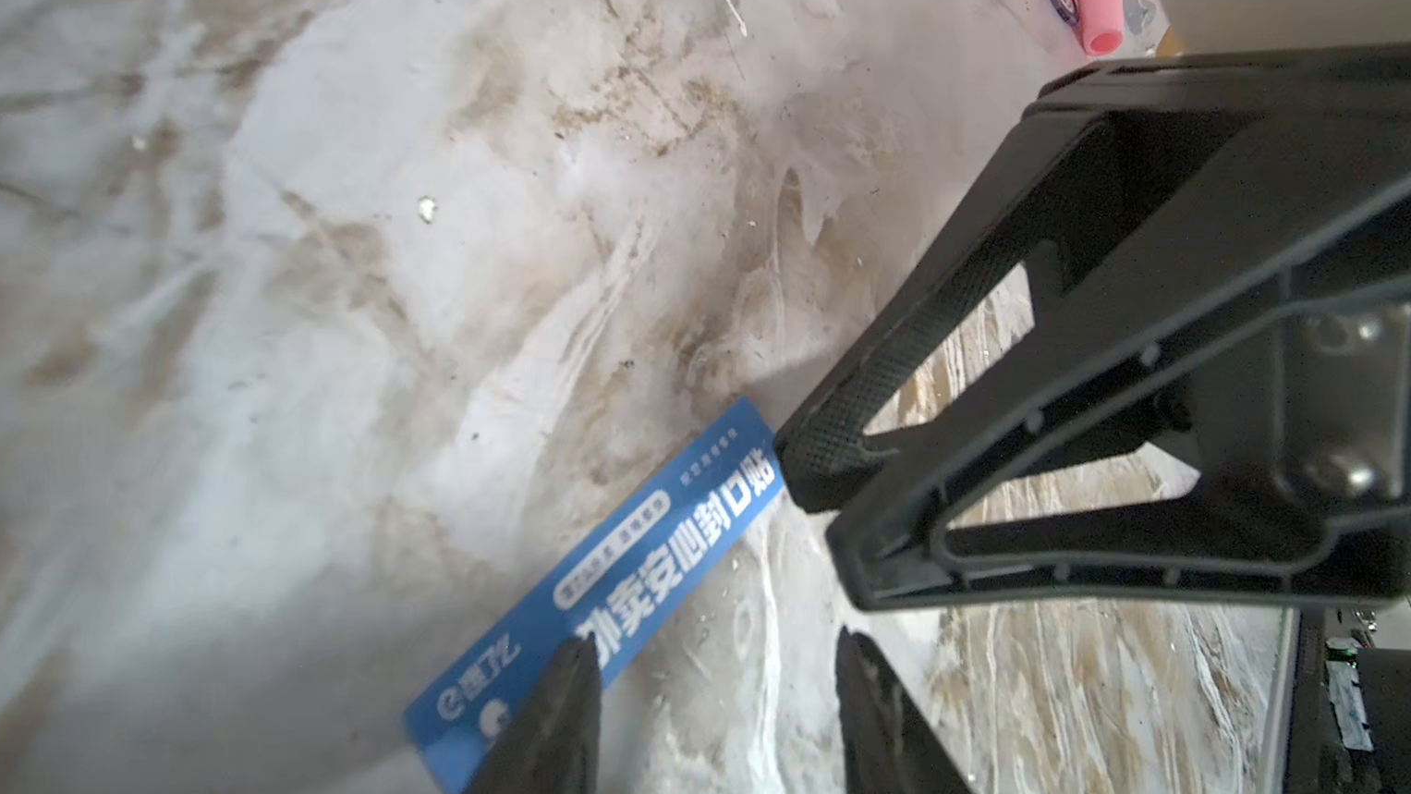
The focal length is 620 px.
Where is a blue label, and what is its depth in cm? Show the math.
Pixel: (629, 574)
Edges: (562, 560), (643, 646)
Apparent span = sqrt((643 - 562)**2 + (646 - 560)**2) = 118 px
True span ~ 2.0 cm
Distance = focal length * true span / apparent span = 620 * 2.0 / 118 = 10.5 cm
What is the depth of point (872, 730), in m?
0.072
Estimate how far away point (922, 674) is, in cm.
14.4
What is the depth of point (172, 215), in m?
0.083
